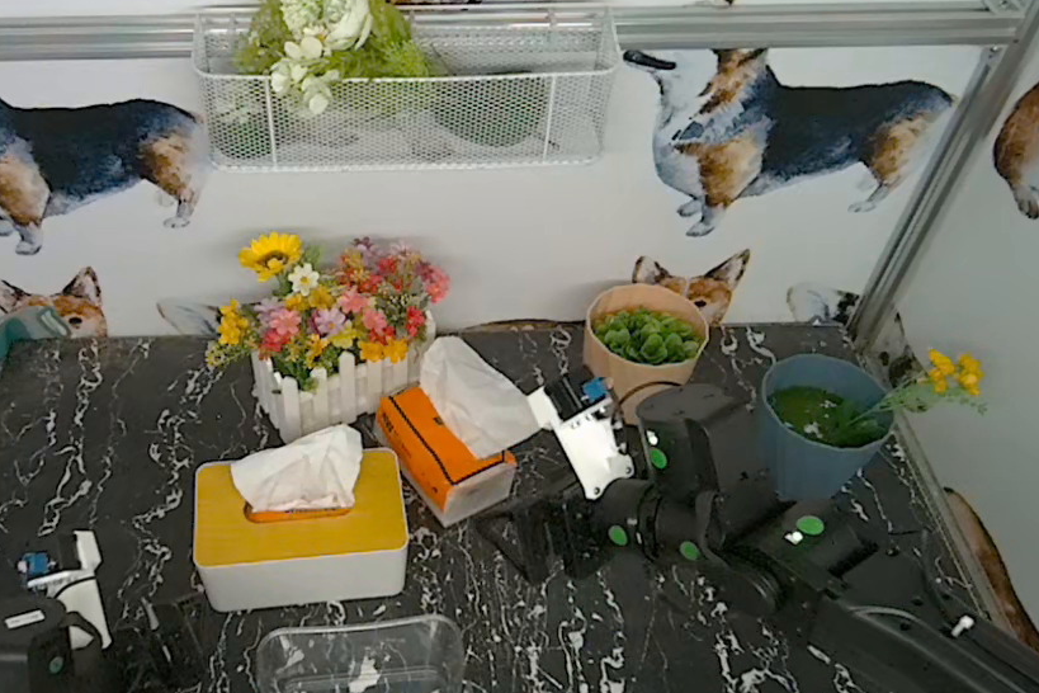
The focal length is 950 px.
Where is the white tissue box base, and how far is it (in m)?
(300, 580), 0.964 m
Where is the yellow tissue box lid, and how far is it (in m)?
(378, 517), 0.961 m
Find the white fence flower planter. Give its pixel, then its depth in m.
(326, 338), 1.035 m
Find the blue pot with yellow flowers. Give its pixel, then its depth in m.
(821, 422), 1.051 m
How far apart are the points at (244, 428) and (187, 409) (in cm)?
8.0
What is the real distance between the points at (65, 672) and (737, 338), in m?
0.958
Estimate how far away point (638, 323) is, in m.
1.080
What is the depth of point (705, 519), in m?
0.596
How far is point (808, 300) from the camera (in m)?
1.261
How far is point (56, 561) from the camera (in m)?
0.697
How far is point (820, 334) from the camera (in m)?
1.248
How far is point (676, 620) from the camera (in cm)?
97.8
